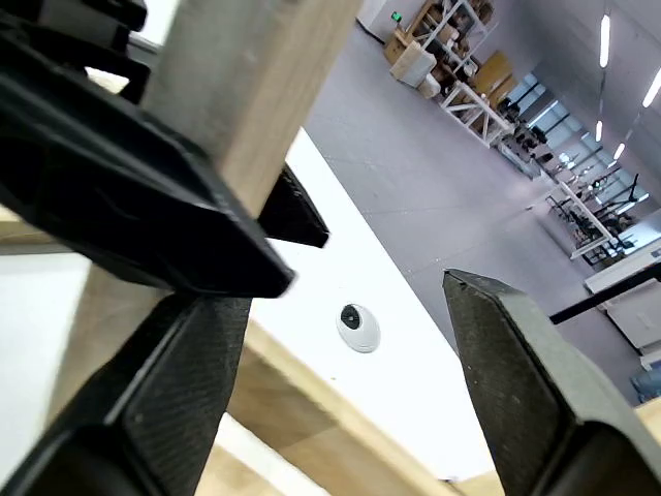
Out of the surface at [433, 328] and the surface at [382, 403], closest to the camera is the surface at [382, 403].
The camera sees the surface at [183, 94] at a depth of 66 mm.
The surface at [313, 478] is more remote from the camera than the surface at [224, 475] by 33 mm.
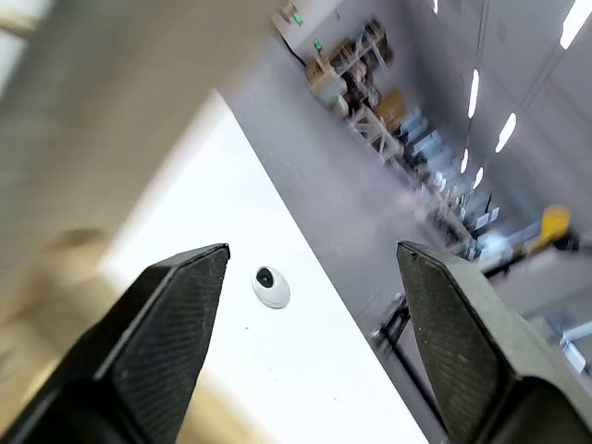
Out of the surface at [225, 252] and the surface at [252, 247], closest to the camera is the surface at [225, 252].
The camera sees the surface at [265, 357] at a depth of 269 mm.
